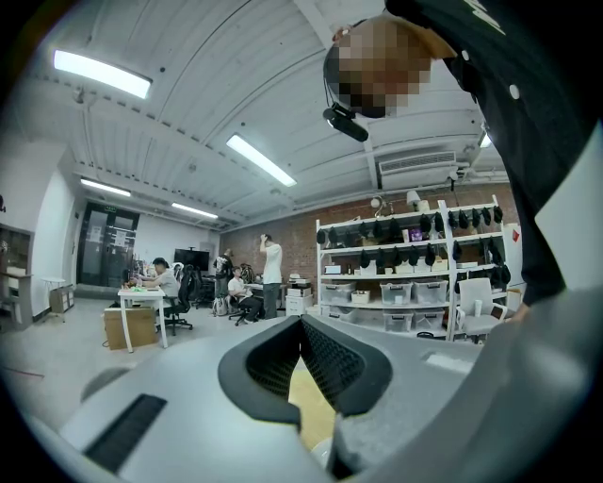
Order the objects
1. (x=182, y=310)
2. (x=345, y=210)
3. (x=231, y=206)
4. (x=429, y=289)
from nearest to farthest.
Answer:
(x=429, y=289)
(x=182, y=310)
(x=345, y=210)
(x=231, y=206)

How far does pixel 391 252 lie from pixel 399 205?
1135mm

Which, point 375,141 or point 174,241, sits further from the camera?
point 174,241

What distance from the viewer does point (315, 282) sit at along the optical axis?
124.20 inches

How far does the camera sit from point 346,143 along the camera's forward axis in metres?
1.826

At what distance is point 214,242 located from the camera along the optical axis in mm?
5142

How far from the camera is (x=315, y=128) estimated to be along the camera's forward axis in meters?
1.600

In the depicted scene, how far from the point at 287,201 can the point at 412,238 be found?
278.5cm

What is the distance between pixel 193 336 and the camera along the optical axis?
176.9 centimetres

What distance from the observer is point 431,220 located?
1.690 metres

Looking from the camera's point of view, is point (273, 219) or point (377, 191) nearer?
point (377, 191)

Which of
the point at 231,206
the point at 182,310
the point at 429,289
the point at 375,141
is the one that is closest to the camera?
the point at 429,289

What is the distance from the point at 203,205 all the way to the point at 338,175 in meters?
3.648

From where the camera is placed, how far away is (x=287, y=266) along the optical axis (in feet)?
11.769

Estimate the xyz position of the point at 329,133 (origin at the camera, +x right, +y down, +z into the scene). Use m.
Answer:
(0.393, -1.515, 1.663)

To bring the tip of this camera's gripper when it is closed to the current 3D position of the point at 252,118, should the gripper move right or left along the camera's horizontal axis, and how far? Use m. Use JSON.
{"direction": "left", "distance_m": 0.602}

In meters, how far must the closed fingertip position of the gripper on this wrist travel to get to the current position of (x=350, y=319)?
2.401

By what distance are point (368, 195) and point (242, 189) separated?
2.770 m

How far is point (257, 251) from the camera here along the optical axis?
4194 mm

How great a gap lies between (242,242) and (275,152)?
10.971 feet

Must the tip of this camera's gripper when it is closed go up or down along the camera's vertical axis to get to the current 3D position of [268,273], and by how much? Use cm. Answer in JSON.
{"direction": "down", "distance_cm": 43.0}

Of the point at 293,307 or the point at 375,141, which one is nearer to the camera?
the point at 375,141

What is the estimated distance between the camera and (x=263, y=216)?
4.250 metres

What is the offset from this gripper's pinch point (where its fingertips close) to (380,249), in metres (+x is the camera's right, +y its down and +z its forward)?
(1.135, 0.033, 1.792)

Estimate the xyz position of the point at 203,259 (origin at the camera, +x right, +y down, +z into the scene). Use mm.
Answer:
(-3568, 600, 4624)

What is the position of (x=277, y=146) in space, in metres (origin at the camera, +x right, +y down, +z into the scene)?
(-0.350, -1.464, 1.905)

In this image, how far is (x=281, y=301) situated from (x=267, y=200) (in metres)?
2.562
